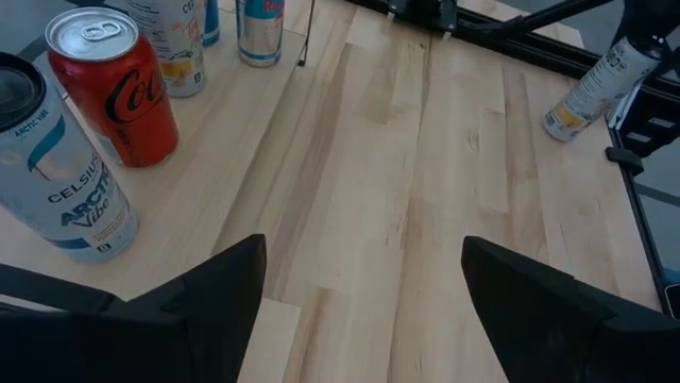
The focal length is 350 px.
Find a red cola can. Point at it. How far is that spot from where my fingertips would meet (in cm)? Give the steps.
Where the fingertips would meet: pixel (374, 255), depth ≈ 11.0 cm
Red cola can: pixel (117, 90), depth ≈ 24.5 cm
Forward = object depth − fingertip depth = 24.5 − 11.0 = 13.5 cm
Right of the fingertips ≈ -17.2 cm
Down from the fingertips ≈ -9.4 cm
Distance = √(forward² + right² + down²) = √(13.5² + (-17.2)² + (-9.4)²) = 23.8 cm
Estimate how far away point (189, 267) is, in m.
0.287
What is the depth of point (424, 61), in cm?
57.4
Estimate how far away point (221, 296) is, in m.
0.068
